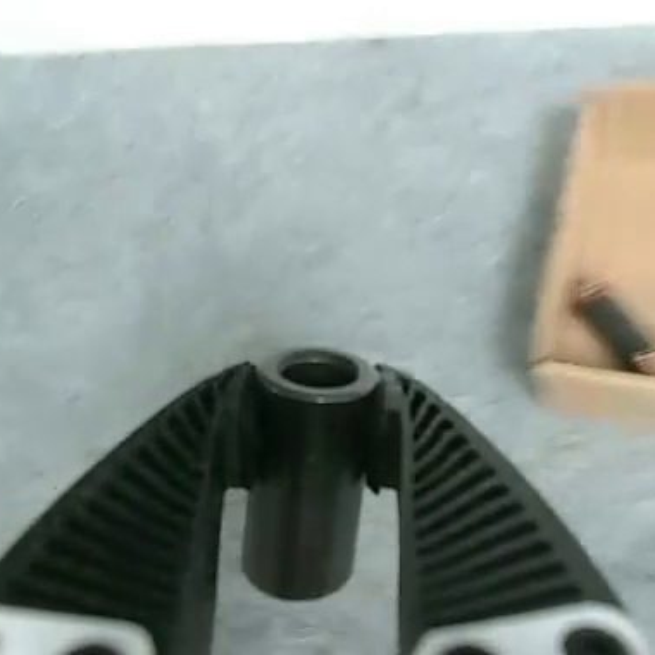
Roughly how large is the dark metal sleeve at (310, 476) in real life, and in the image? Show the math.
Physical size ≈ 4.0 cm
Edge pixels: (305, 598), (316, 350)
Size in pixels = √((316 - 305)² + (598 - 350)²) = 248 px
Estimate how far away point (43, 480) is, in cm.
42.6
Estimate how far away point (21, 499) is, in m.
0.42
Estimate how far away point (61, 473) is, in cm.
42.4
